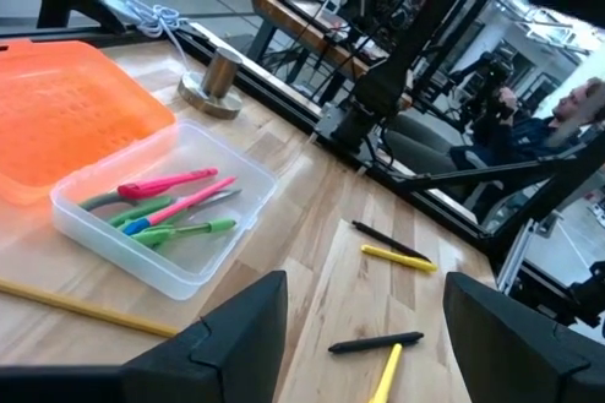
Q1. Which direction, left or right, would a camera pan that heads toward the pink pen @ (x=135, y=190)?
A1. left

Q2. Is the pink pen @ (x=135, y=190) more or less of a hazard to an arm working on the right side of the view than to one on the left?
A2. less

